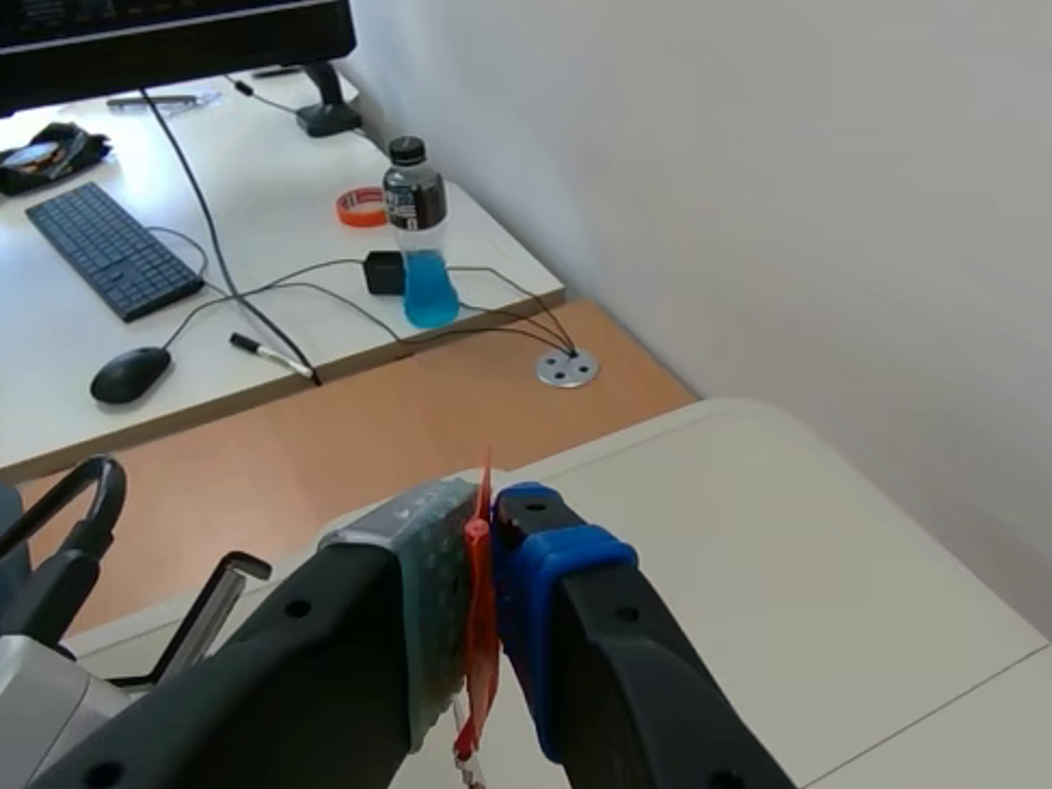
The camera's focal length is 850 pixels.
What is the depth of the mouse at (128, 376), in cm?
98.8
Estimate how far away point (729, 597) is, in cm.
49.7
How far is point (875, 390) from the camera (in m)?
0.711
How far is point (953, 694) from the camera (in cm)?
44.7
